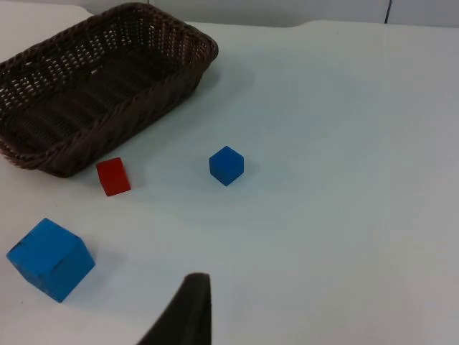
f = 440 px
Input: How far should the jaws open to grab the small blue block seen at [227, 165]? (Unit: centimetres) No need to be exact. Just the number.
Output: 4
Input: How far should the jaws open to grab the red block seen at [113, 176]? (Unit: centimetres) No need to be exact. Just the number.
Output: 3
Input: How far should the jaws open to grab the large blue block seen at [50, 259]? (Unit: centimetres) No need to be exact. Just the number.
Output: 7
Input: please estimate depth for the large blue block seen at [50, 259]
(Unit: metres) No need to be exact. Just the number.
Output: 0.40
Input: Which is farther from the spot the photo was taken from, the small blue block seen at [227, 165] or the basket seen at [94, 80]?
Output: basket
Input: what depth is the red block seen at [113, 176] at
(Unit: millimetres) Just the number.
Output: 487
